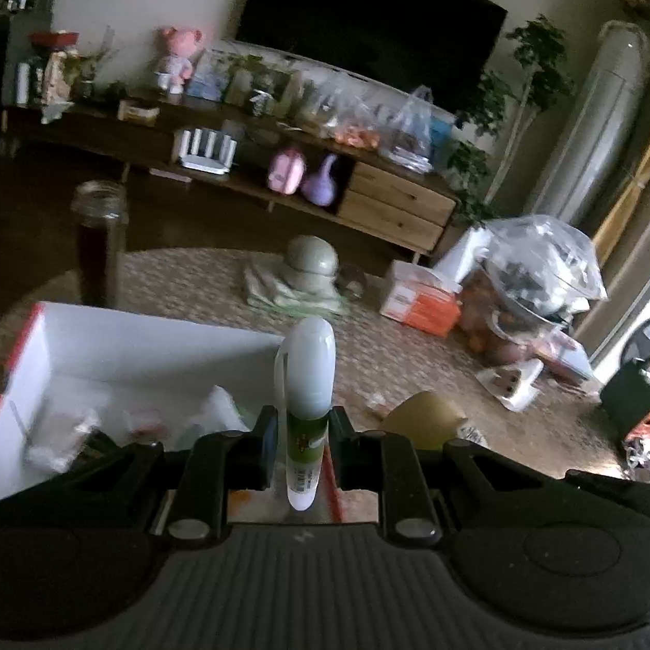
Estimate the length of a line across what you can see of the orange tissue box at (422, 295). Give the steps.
Real size ≈ 10.3 cm
Endpoints: (412, 326), (432, 270)
Size in pixels = √((432 − 412)² + (326 − 270)²) = 59 px
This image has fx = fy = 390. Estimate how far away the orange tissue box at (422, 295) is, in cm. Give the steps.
Depth = focal length × real size ÷ size in pixels = 390 × 10.3 ÷ 59 = 68.1 cm
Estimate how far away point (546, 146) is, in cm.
151.9
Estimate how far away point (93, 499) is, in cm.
6.3
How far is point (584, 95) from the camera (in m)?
1.23
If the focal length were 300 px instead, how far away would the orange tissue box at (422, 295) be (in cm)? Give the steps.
Depth = focal length × real size ÷ size in pixels = 300 × 10.3 ÷ 59 = 52.4 cm
